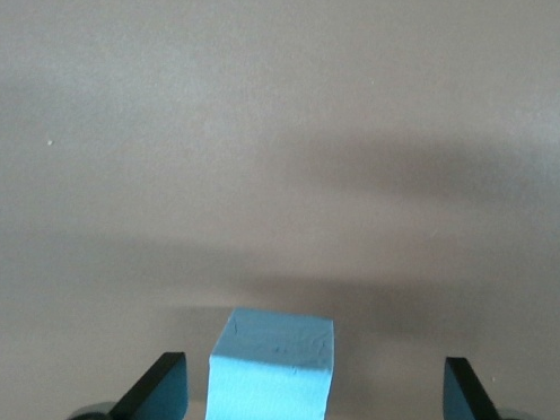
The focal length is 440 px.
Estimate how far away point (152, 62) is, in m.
0.234
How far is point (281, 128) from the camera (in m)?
0.242
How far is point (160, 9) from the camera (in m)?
0.229
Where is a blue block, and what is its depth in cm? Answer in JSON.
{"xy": [270, 359], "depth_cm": 20.6}
